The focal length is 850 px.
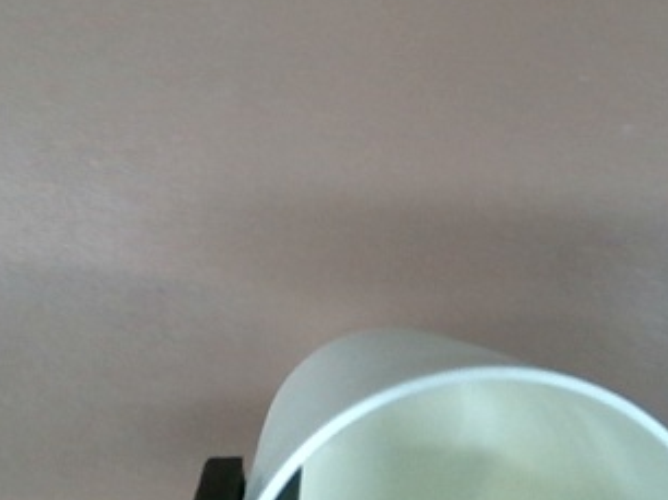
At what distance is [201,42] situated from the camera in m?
0.277

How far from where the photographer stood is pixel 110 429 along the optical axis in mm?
276

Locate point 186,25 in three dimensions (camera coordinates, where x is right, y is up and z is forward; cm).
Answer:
(-4.9, 7.5, 27.6)

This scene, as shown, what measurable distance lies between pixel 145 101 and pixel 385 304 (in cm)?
10.4

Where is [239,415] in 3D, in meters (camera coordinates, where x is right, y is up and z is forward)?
(-0.031, -0.054, 0.278)

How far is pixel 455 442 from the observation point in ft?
0.673

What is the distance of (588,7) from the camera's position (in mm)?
285

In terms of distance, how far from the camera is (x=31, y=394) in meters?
0.274

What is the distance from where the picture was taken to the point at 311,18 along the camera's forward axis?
0.916ft

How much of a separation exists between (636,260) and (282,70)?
0.134m

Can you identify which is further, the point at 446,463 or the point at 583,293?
the point at 583,293

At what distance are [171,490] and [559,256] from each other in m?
0.149

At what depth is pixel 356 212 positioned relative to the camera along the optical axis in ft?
0.920

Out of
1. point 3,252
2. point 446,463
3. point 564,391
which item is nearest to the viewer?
point 564,391

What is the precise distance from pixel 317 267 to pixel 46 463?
109 mm

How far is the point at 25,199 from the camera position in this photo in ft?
0.896

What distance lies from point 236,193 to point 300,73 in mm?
45

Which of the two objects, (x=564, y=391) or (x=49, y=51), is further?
(x=49, y=51)

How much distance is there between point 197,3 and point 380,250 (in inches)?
4.01

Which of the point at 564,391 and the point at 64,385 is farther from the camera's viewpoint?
the point at 64,385

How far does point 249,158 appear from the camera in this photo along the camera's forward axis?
278 mm

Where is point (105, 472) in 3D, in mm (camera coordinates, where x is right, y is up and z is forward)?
(-75, -72, 275)

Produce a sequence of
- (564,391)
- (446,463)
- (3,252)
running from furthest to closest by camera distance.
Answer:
(3,252), (446,463), (564,391)
